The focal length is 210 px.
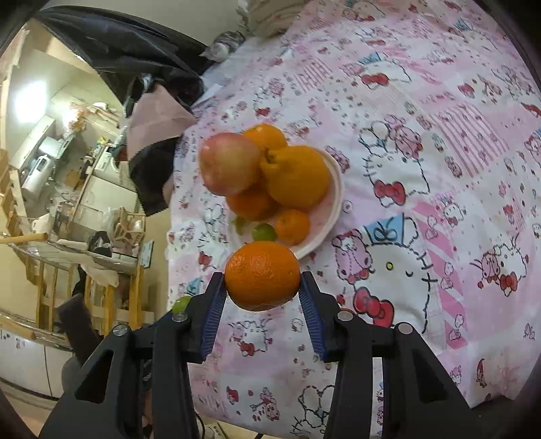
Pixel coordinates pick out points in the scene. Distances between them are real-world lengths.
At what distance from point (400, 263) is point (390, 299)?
39 millimetres

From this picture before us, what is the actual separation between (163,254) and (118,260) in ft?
1.284

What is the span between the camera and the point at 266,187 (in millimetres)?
262

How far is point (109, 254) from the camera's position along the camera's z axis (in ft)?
6.039

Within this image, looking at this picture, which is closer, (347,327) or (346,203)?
(347,327)

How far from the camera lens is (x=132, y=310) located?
1.289m

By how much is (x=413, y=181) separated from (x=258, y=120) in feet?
1.197

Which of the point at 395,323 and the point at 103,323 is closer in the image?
the point at 395,323

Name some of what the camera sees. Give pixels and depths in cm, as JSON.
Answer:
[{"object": "orange", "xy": [262, 275], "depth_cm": 10.8}]

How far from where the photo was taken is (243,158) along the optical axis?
0.227 m

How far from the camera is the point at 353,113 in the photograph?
282mm

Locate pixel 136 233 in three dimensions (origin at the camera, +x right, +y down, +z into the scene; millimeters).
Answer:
(-1353, 96, 1949)

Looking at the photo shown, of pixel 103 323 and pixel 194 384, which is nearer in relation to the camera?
pixel 194 384

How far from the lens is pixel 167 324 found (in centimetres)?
6.8

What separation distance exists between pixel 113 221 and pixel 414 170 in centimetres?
236.3

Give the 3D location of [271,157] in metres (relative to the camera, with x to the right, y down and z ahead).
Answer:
(0.010, -0.077, 0.231)

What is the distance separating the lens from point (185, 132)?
61.6 cm

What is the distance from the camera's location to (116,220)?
1.815 metres
